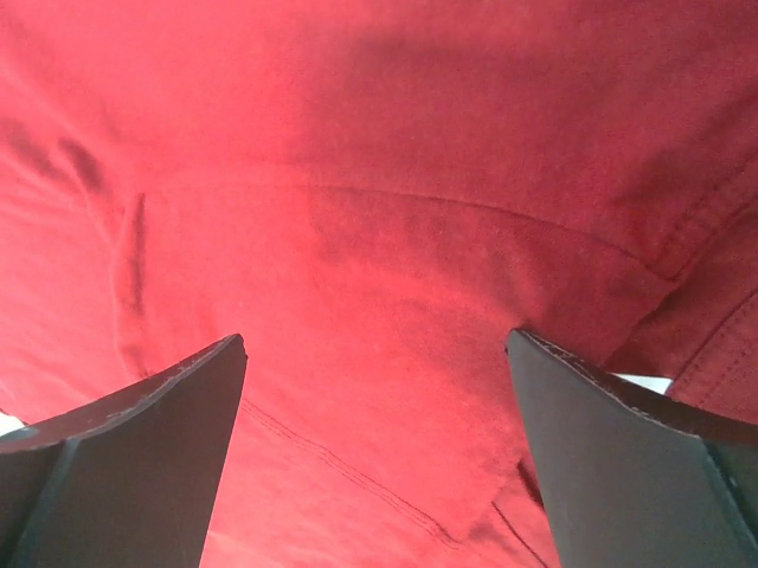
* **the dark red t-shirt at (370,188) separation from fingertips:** 5.2 cm.
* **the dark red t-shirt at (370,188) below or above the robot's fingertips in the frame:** Above.
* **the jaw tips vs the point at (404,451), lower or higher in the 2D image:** Higher.
